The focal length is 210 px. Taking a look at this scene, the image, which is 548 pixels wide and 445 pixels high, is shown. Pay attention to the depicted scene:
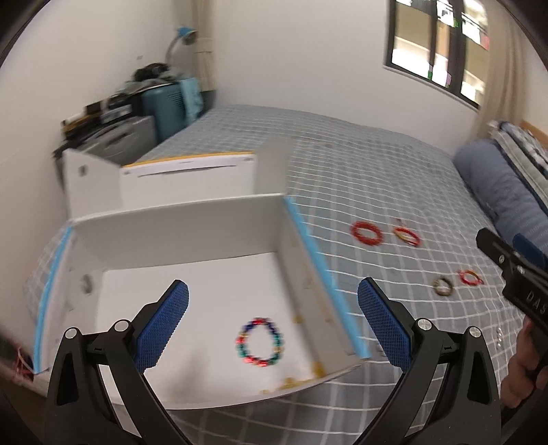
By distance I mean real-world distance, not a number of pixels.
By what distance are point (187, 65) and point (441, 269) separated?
1.484 meters

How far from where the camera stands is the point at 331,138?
88.1cm

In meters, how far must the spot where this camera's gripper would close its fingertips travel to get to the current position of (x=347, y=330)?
0.095

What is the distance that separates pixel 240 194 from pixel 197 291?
0.269 m

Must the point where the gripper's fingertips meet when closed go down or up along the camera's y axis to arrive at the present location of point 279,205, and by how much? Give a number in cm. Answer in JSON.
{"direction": "up", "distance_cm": 6.3}

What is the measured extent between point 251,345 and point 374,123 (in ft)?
4.040

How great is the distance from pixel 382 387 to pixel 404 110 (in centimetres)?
128.0

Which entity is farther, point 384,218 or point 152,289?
point 384,218

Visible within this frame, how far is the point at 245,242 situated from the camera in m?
0.331

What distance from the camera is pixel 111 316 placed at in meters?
0.234

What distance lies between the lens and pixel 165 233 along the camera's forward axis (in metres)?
0.276

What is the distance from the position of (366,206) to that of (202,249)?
423 millimetres

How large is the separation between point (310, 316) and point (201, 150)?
0.709m

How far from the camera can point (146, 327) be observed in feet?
0.216

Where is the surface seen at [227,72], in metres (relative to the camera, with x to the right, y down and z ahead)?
(-0.269, -0.911, 1.000)

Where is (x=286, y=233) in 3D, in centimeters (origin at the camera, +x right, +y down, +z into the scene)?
(1.9, 1.2, 30.1)

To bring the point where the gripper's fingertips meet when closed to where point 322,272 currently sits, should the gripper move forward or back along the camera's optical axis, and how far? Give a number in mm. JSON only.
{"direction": "forward", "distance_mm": 72}

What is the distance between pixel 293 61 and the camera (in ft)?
2.945

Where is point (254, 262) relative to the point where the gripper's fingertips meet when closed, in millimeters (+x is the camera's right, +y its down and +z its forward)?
(-29, 28, 216)

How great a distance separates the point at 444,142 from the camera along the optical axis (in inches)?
36.03

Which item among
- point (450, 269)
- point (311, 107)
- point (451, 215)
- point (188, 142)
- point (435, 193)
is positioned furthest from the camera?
point (311, 107)

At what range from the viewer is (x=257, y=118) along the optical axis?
98.6 cm

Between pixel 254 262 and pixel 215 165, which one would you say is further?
pixel 215 165

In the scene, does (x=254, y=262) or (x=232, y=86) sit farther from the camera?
(x=232, y=86)

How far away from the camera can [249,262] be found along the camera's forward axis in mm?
345

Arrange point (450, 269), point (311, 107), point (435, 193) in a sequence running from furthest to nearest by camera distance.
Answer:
point (311, 107) → point (435, 193) → point (450, 269)

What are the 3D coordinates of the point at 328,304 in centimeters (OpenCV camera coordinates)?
(5.5, 7.9, 19.4)
